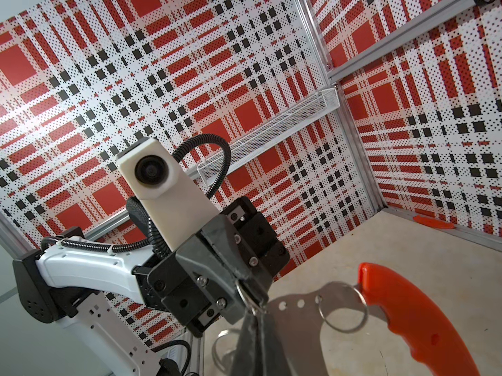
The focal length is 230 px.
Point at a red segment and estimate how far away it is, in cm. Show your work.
Location: (11, 60)
Opposite edges: (3, 72), (26, 57)
Size in pixels = sqrt((26 - 3)^2 + (72 - 57)^2) = 27 px
True size ≈ 6.7 cm
Distance = focal length * true size / size in pixels = 230 * 6.7 / 27 = 57.1 cm
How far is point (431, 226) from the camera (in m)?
0.641
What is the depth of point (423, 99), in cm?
52.8
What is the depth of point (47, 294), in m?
0.364
